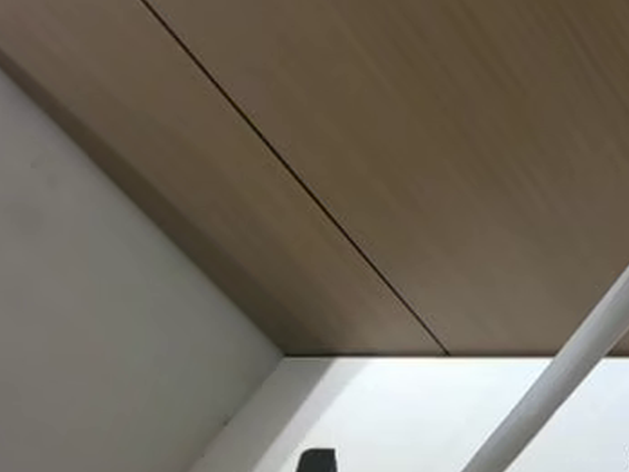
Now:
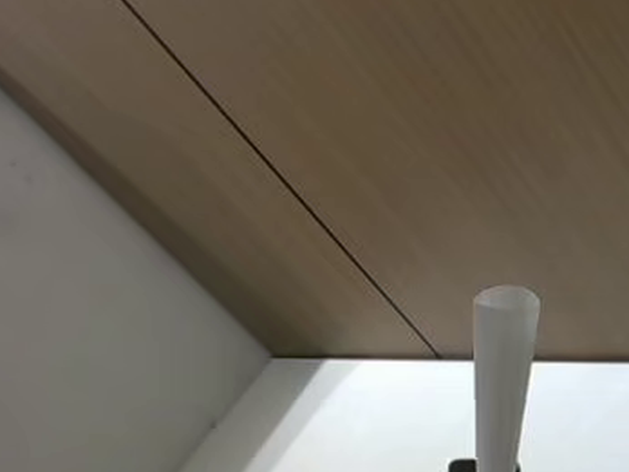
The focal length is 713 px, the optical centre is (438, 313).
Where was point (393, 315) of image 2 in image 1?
[404, 313]
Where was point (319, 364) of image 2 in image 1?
[330, 362]
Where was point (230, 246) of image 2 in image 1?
[245, 246]
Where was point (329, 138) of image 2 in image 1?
[346, 139]
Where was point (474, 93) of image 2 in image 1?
[486, 94]
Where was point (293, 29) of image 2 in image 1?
[313, 34]
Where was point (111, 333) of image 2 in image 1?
[127, 331]
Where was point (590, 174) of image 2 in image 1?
[596, 172]
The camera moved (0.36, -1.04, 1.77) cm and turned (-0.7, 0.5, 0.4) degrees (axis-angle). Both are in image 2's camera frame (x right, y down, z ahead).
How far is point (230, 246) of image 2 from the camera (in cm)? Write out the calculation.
Match in image 1: (245, 246)
Lens distortion: small
With the camera's turn undone = (245, 246) rotated by (0.7, -0.5, -0.4) degrees = (238, 238)
Disparity in x = 238 − 230 = 8 px, too small to triangulate
Estimated depth ≈ 77.0 cm
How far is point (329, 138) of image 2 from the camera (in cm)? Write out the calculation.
Match in image 1: (346, 139)
Lens distortion: small
With the camera's turn undone = (346, 139) rotated by (0.7, -0.5, -0.4) degrees = (338, 130)
Disparity in x = 338 − 329 = 9 px, too small to triangulate
Estimated depth ≈ 51.3 cm
